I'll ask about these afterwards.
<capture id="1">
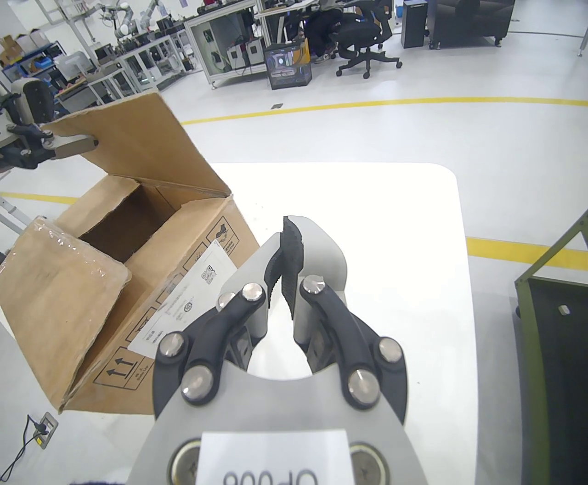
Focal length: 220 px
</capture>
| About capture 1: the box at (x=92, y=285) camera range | 20 cm |
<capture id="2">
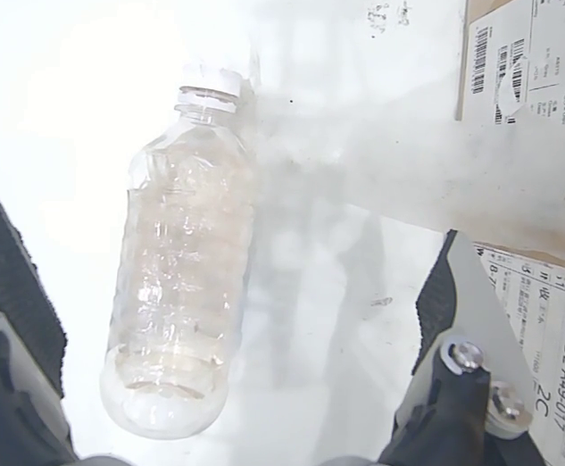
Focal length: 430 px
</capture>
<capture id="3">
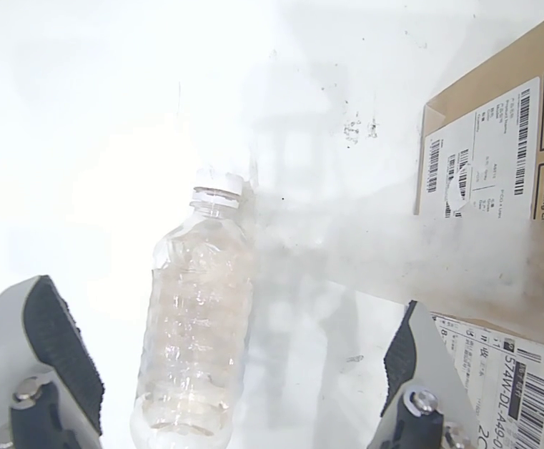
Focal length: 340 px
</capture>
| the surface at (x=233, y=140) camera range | 25 cm |
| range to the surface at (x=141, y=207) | 24 cm |
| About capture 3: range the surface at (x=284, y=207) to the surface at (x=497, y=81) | 13 cm |
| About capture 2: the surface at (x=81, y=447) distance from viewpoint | 26 cm |
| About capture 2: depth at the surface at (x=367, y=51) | 24 cm |
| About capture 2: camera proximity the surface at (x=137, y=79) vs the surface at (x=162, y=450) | the surface at (x=137, y=79) |
